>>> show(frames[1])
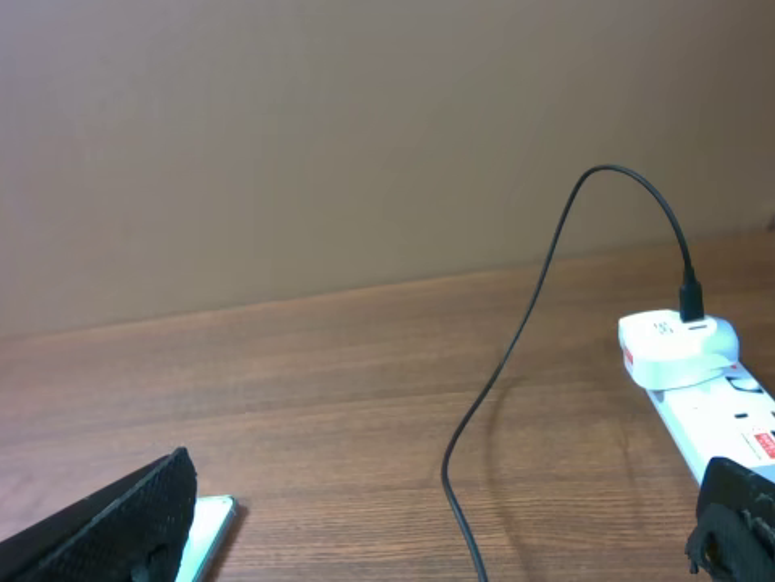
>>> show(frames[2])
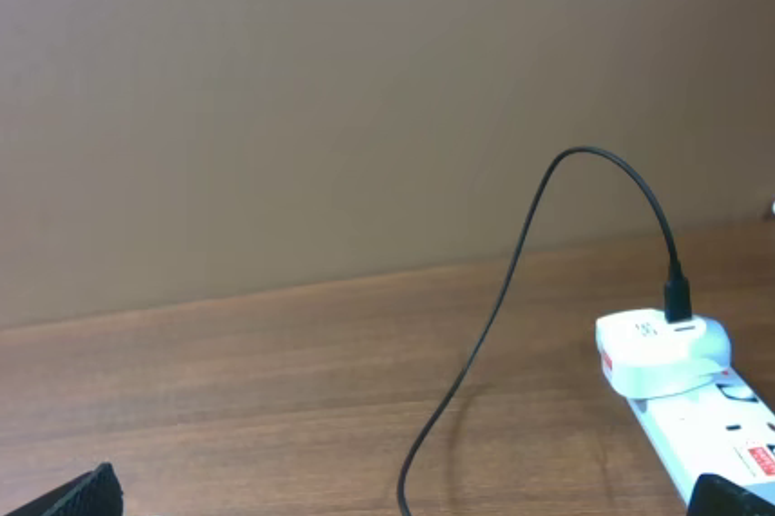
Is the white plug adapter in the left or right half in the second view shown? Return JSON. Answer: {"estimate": "right"}
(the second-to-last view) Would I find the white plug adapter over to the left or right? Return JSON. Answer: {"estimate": "right"}
